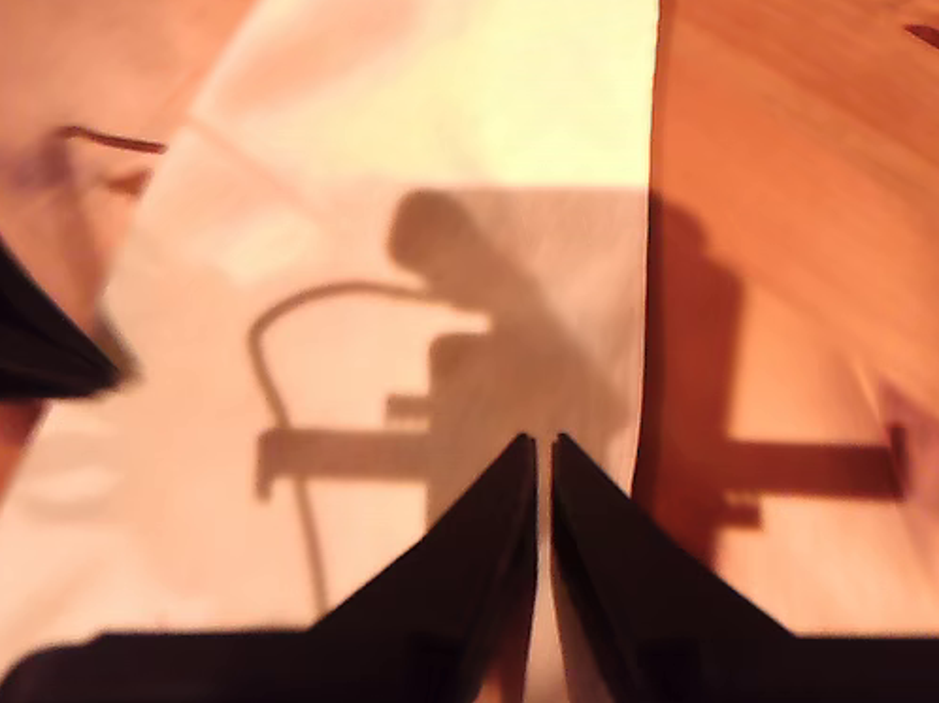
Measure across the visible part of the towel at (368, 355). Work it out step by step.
Actual span ≈ 19.2 cm
Opposite edges: (127, 241), (628, 478)
Span in pixels = √((628 - 127)² + (478 - 241)²) = 554 px
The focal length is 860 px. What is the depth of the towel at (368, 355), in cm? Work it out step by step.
Depth = focal length × actual span / span in pixels = 860 × 19.2 / 554 = 29.8 cm
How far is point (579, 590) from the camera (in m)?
0.098
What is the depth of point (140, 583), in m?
0.278
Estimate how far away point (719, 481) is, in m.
0.254
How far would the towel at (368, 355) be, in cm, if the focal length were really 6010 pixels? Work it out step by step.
Depth = focal length × actual span / span in pixels = 6010 × 19.2 / 554 = 208.3 cm
